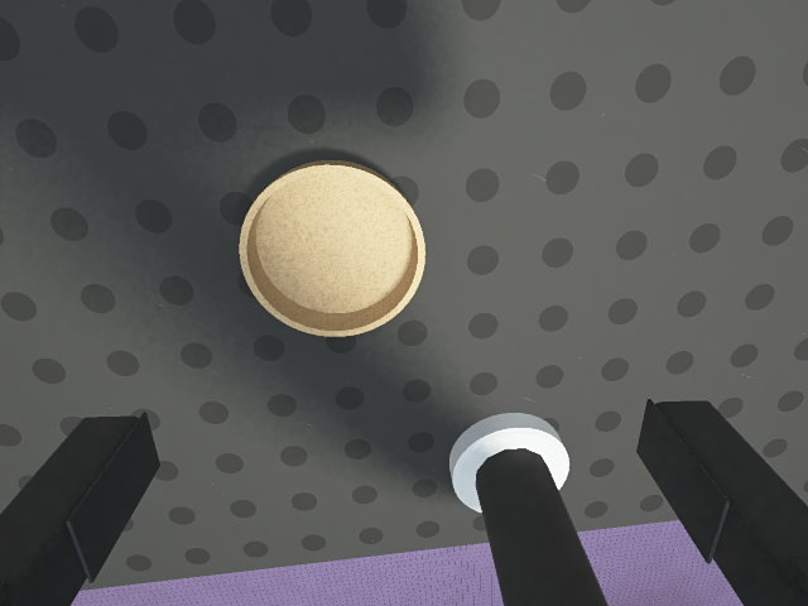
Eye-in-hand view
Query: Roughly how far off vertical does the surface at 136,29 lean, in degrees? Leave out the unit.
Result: 90
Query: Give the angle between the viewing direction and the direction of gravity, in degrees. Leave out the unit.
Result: 28
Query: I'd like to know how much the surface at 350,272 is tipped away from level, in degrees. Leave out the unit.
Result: 0
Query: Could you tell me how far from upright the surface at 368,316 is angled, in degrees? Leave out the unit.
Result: 5
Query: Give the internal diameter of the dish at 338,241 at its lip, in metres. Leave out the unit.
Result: 0.097
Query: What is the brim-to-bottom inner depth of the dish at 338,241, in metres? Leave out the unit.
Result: 0.020
